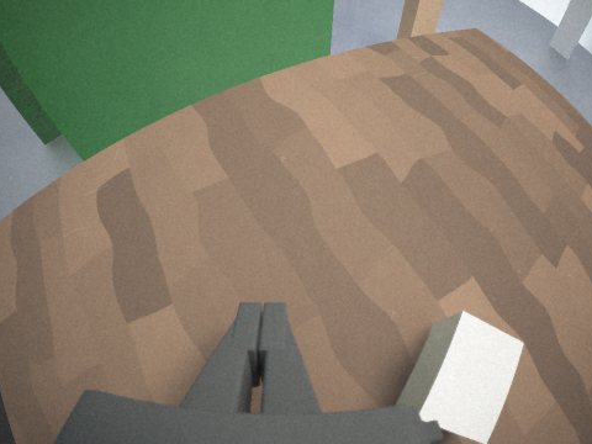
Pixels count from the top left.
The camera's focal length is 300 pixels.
Q1. what is distance of point [422, 24] to the camera
Round it. Write numbers in words.
A1. One hundred three centimetres.

Q2. I want to know how far point [422, 24] is from point [521, 239]. Round it. Write numbers in words.
A2. One hundred thirty-two centimetres.

Q3. What's the depth of the block at [463, 376] in this frame? Round it. Write numbers in words.
A3. Eight centimetres.

Q4. Quick check: how far is point [135, 79] from the block at [463, 376]? Round it. Write numbers in words.
A4. Fifty-three centimetres.

Q5. From the camera, how far is point [135, 79]? Round it. Write numbers in words.
A5. Forty centimetres.

Q6. How far from the camera would you say point [450, 262] is? Round it. Write numbers in words.
A6. Thirteen centimetres.

Q7. Of point [518, 283] and point [11, 158], which has the smaller depth?
A7. Point [518, 283].

